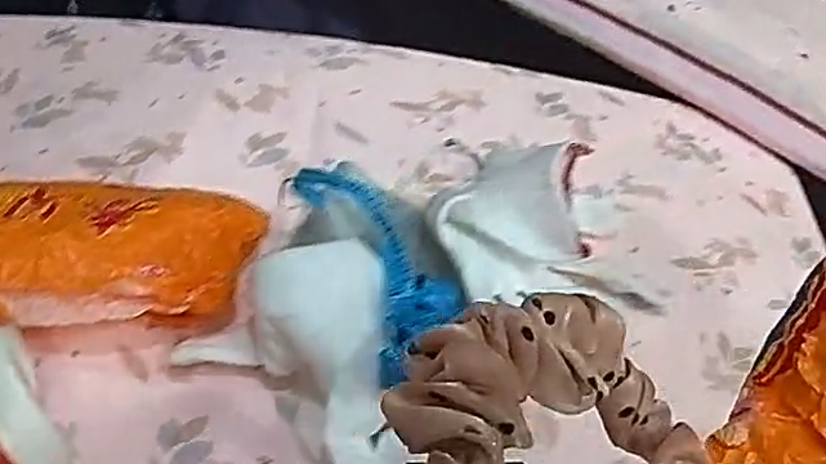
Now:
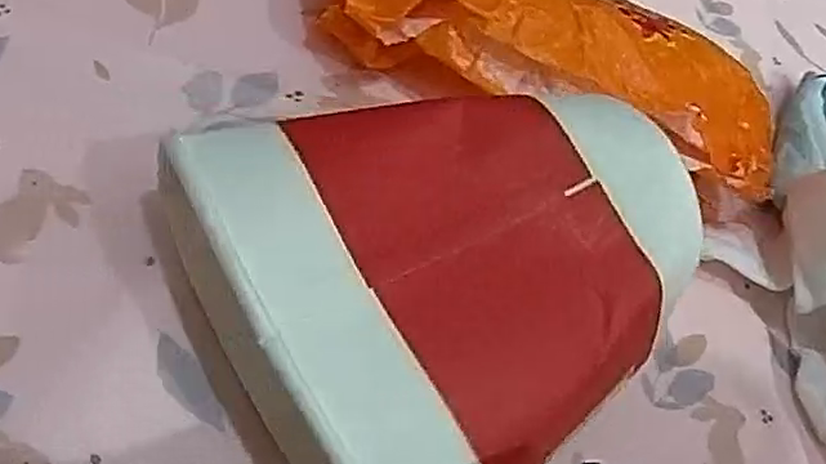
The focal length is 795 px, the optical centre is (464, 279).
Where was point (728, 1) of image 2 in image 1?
[282, 130]
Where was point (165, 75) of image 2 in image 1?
out of view
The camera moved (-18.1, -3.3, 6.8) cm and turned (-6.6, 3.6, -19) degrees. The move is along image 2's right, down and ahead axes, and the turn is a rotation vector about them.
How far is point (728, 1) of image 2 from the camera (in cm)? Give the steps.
Match in image 1: (282, 130)
Lens distortion: too large to triangulate
Depth ≈ 29.0 cm
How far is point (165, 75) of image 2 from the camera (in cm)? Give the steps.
Match in image 1: out of view, so can't triangulate
Depth ≈ 16.7 cm
